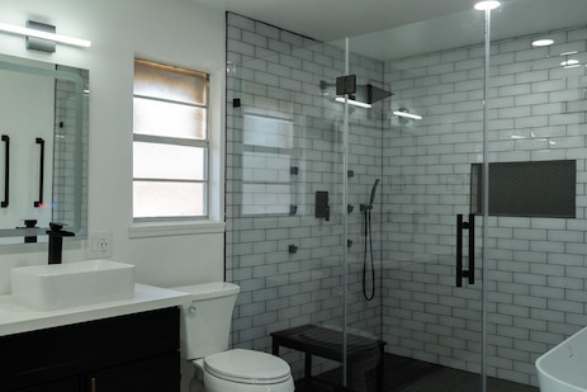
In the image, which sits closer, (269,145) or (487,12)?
(487,12)

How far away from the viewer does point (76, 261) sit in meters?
2.75

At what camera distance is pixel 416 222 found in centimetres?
277

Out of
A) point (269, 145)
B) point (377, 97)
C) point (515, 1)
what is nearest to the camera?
point (515, 1)

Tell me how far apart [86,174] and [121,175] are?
0.21 meters

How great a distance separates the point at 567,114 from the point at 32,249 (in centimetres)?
258

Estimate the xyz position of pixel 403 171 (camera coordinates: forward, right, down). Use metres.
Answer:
(2.81, 0.58, -0.13)

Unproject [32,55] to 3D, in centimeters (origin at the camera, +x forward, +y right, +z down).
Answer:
(262, -126, -68)

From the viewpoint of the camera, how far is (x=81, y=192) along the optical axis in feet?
9.13

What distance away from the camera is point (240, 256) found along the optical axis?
354 centimetres

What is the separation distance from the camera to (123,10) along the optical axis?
9.81 ft

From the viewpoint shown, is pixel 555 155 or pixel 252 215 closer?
pixel 555 155

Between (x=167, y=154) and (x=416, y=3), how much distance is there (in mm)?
1810

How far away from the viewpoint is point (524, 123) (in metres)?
2.47

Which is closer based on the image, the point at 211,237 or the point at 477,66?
the point at 477,66

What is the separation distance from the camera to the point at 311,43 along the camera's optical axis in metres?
3.84

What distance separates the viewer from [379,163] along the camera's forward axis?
291 centimetres

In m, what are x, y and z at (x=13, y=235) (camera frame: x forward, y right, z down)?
(2.52, -1.31, 0.18)

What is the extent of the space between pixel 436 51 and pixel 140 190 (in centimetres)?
184

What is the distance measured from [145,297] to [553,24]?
227 cm

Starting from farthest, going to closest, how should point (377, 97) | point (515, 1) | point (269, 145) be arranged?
point (269, 145), point (377, 97), point (515, 1)

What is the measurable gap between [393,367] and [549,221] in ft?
3.64

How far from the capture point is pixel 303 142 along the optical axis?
335 centimetres
